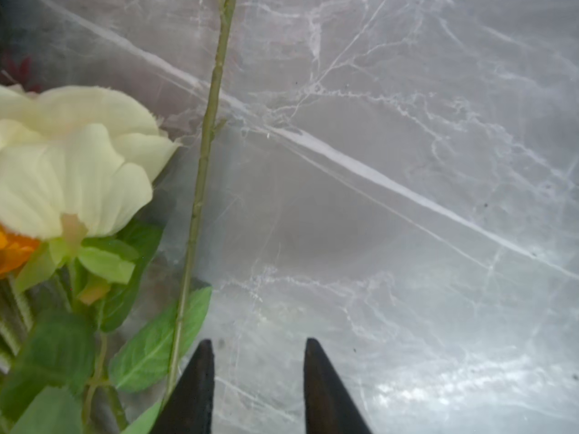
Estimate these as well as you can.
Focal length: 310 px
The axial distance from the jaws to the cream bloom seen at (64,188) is 3 centimetres.
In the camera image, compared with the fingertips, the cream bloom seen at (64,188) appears higher.
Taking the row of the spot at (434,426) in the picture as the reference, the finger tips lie above it.
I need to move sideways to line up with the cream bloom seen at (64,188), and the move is 7 centimetres to the left.
